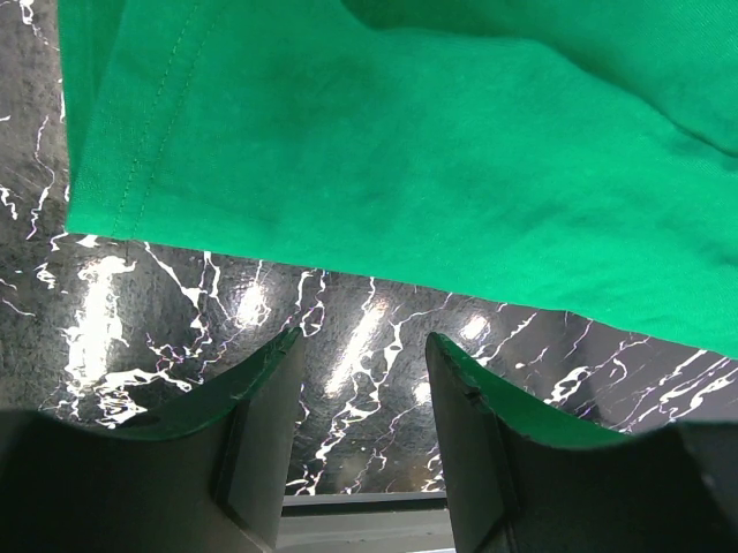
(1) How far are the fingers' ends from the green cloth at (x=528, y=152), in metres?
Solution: 0.092
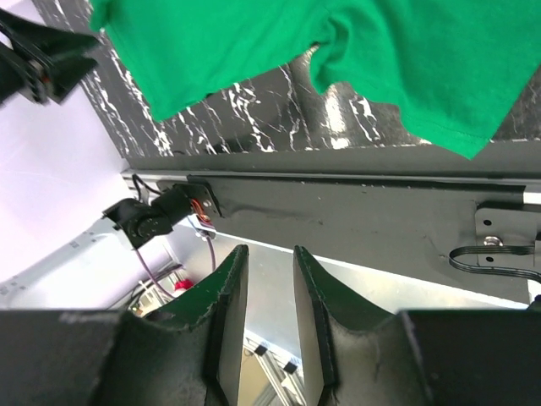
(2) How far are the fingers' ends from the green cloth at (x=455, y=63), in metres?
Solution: 0.197
